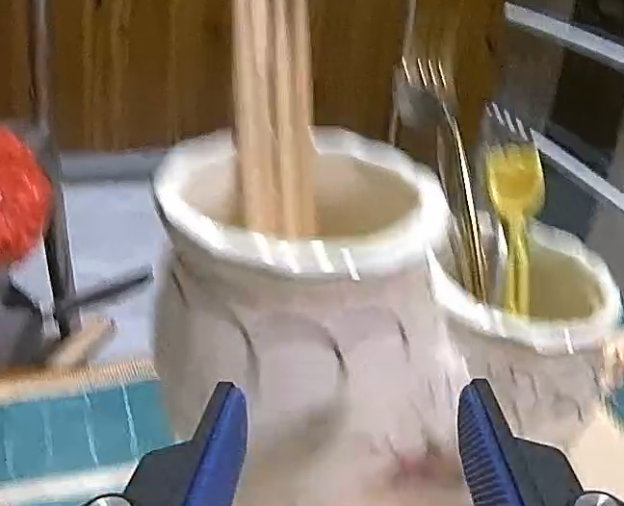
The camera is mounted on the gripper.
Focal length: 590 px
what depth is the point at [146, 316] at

approx. 1130 millimeters

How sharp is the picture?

The picture is rather soft and blurry, with smeared edges on the pots and utensils.

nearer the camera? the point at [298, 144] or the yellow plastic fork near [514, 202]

the point at [298, 144]

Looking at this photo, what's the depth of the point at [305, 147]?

approx. 204 millimeters

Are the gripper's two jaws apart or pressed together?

Apart

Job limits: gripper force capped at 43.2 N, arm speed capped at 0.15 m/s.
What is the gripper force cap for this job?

43.2 N

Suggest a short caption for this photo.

Gripper facing two utensil pots

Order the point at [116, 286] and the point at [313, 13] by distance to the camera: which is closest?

the point at [116, 286]

